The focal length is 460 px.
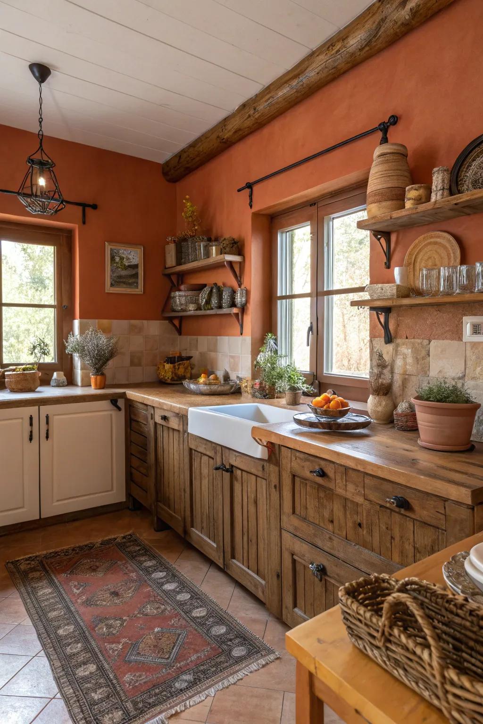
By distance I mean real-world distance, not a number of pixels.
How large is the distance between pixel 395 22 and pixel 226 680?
2818 mm

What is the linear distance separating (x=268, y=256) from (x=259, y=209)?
33 centimetres

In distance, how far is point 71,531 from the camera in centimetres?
312

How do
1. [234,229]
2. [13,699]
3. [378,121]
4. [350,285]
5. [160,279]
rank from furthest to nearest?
[160,279] > [234,229] > [350,285] > [378,121] > [13,699]

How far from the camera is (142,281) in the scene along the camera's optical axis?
4.07 meters

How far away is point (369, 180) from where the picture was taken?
2.14 meters

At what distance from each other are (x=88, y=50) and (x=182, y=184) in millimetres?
1626

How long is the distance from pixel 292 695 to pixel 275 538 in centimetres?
55

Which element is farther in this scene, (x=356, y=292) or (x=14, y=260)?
(x=14, y=260)

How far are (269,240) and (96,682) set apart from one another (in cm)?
269

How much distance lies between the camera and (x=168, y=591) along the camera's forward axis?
2.35 meters

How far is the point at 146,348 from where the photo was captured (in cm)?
410

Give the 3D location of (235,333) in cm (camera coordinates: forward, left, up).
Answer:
(345, 4, 21)

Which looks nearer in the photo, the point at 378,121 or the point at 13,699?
the point at 13,699

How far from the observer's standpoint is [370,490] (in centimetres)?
152

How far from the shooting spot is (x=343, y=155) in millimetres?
2461

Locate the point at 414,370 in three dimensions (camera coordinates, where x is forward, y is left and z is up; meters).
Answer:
(2.12, -0.79, -0.04)

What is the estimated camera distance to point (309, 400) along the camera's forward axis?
2.78 metres

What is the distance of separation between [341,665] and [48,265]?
3760 millimetres

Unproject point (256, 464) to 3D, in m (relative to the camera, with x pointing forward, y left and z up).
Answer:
(2.08, -0.07, -0.46)

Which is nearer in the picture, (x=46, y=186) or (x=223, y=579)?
(x=223, y=579)

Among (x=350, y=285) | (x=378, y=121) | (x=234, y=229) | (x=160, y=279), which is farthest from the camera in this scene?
(x=160, y=279)

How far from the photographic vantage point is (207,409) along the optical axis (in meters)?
2.57
